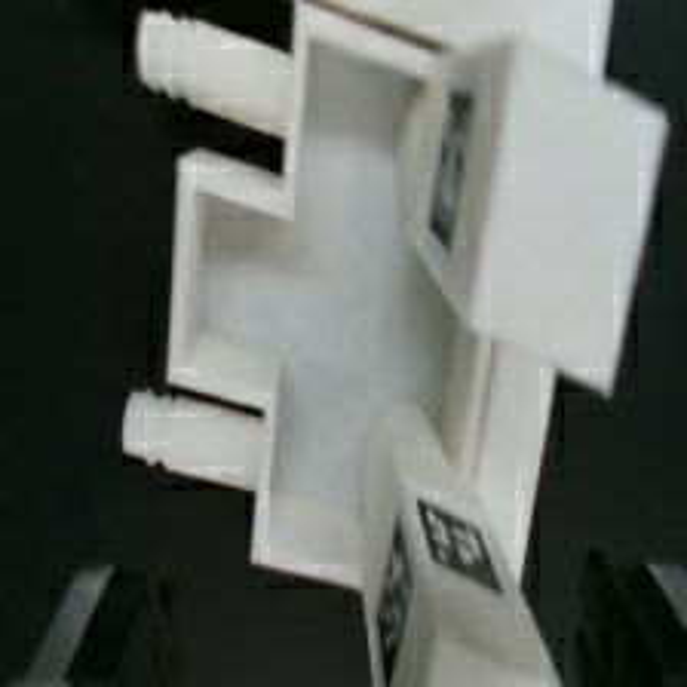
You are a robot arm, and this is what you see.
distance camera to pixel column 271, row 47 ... 165 mm
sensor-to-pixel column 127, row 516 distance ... 189 mm
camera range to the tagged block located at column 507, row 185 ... 90 mm
